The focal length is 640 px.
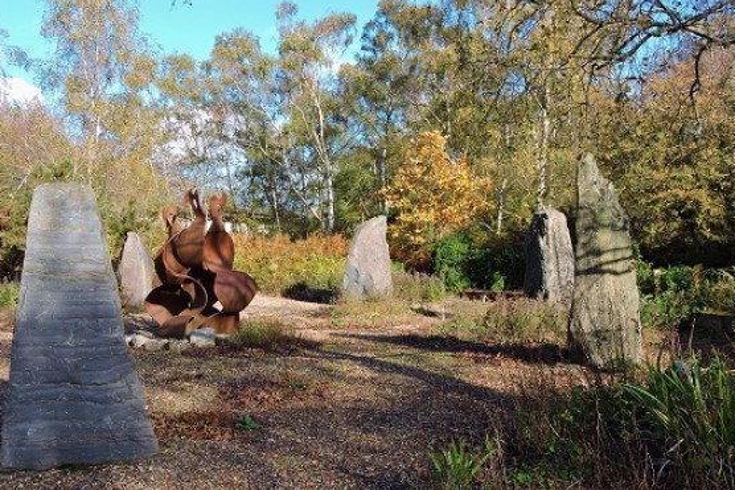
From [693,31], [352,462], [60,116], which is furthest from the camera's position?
[60,116]

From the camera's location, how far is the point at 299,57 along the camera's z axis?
30.3 m

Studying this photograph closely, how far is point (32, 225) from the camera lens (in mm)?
4000

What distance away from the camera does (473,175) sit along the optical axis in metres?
22.0

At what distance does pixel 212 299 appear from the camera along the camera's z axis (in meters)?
9.16

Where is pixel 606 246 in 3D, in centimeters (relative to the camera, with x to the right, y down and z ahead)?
(251, 1, 675)

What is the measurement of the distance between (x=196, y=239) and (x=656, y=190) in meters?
9.84

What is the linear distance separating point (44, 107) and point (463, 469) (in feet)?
116

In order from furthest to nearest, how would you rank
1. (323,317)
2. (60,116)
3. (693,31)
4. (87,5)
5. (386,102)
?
(386,102)
(60,116)
(87,5)
(323,317)
(693,31)

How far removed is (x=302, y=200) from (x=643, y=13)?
28.9 metres

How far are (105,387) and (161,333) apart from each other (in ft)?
16.3

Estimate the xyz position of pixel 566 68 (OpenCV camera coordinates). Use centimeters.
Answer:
(200, -178, 644)

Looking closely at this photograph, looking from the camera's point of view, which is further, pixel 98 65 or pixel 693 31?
pixel 98 65

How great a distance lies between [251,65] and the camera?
32.4 m

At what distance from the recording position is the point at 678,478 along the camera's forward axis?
2909mm

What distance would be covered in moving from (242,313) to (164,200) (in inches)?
505

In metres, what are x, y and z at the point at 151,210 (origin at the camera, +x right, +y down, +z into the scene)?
(-5.69, -0.91, 16.92)

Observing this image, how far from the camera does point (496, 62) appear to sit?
21.8ft

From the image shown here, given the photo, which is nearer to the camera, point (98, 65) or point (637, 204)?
point (637, 204)

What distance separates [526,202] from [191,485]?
18.0 metres

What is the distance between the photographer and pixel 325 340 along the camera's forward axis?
9.08m

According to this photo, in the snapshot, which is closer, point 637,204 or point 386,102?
point 637,204

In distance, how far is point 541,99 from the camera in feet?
23.1
